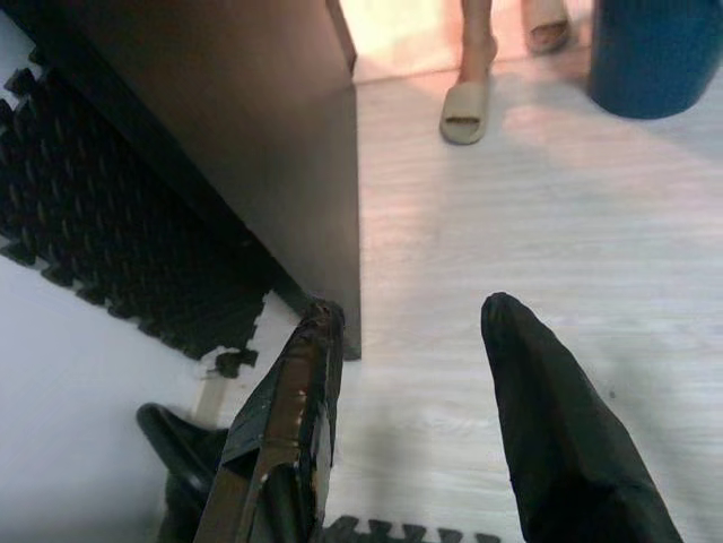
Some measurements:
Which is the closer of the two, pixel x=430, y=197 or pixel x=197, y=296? Between pixel x=430, y=197 and pixel x=197, y=296, the lens is nearest to pixel x=197, y=296.
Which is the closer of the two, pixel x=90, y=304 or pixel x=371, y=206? Between pixel x=90, y=304 and pixel x=371, y=206, the lens is nearest to pixel x=90, y=304.
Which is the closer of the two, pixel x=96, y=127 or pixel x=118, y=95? Between pixel x=96, y=127 and pixel x=118, y=95, the lens is nearest to pixel x=118, y=95.
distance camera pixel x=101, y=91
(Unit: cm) The distance from the camera to pixel x=101, y=91 comes out to 32.7 centimetres.
